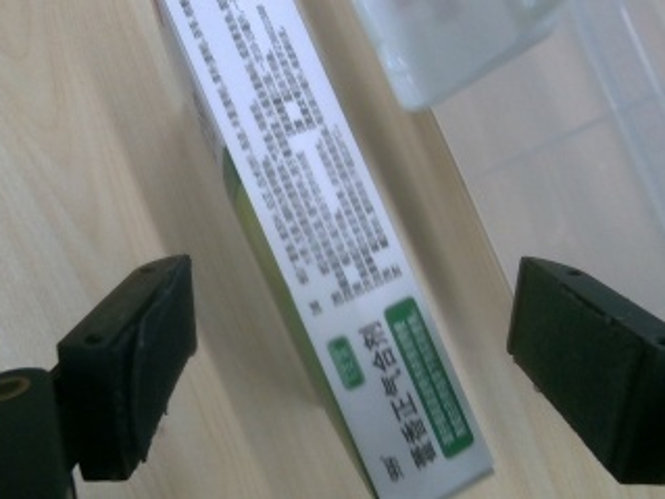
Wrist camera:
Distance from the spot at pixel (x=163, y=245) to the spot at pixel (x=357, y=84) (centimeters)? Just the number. 11.0
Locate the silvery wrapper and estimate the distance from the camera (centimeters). No silvery wrapper visible
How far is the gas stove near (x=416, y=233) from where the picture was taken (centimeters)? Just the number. No gas stove visible
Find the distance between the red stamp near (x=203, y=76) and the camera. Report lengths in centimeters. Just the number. Not in view
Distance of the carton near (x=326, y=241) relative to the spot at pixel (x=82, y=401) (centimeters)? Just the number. 5.2
